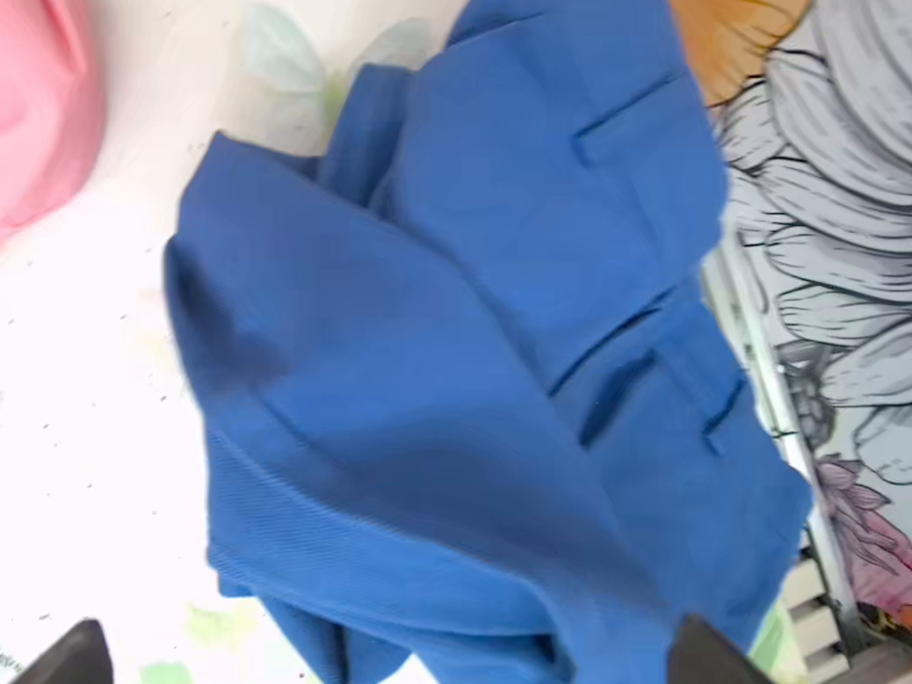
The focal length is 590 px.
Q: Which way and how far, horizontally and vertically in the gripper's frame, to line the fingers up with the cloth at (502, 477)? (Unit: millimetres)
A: 44 right, then 62 down
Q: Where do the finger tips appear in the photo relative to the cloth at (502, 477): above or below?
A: below
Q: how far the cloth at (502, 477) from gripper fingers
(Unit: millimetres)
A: 131
